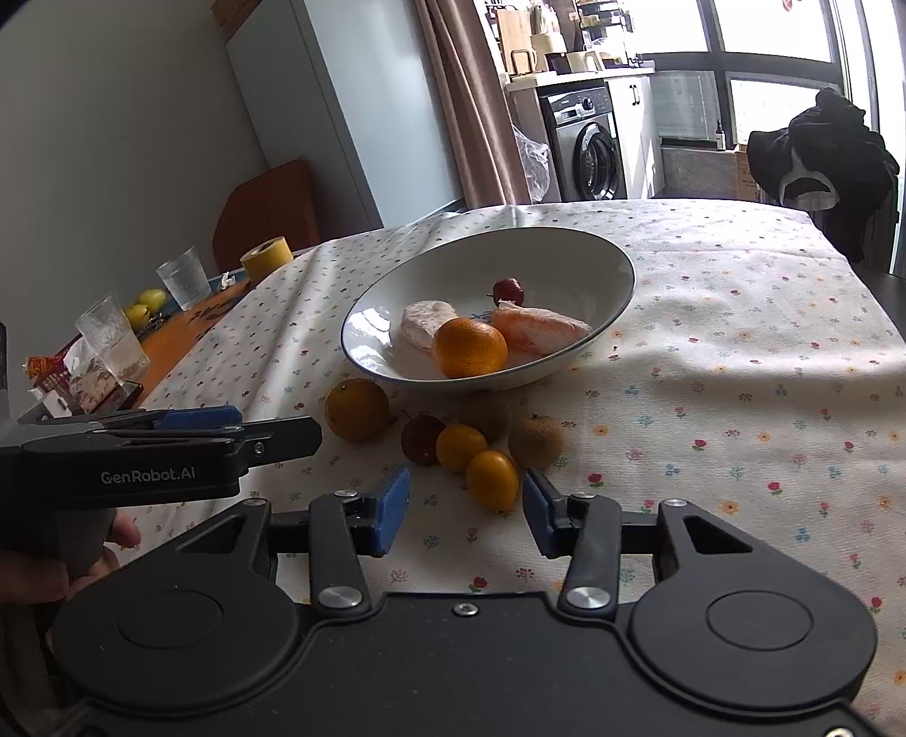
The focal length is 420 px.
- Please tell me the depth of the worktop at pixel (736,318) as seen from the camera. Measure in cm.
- 24.1 cm
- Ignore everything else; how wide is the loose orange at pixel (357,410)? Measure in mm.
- 40 mm
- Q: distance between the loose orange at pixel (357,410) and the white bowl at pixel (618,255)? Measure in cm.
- 20.2 cm
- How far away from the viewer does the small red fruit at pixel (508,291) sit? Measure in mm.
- 298 mm
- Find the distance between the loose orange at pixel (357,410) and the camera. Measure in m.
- 0.238 m
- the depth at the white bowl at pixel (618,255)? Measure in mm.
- 275 mm
